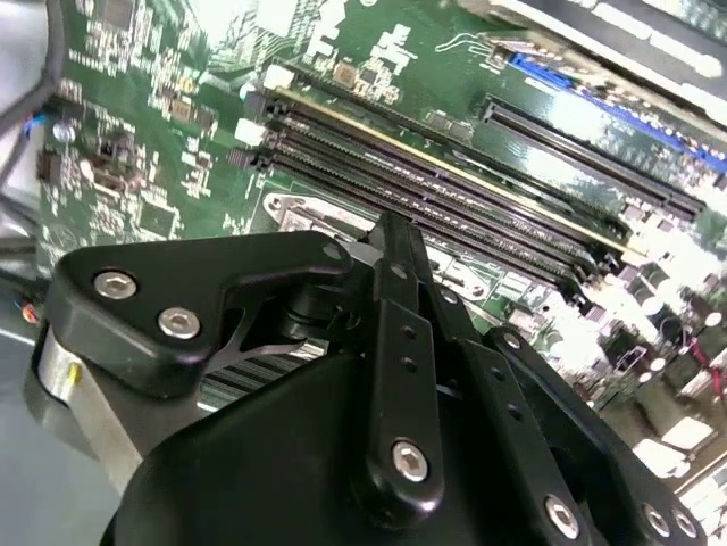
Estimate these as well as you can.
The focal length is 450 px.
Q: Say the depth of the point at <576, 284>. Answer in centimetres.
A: 18.4cm
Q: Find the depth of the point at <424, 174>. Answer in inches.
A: 6.7in
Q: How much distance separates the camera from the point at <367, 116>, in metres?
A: 0.163m
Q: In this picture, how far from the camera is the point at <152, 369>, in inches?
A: 2.6in
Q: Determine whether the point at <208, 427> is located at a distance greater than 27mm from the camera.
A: yes
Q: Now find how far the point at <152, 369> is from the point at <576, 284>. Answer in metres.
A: 0.167m
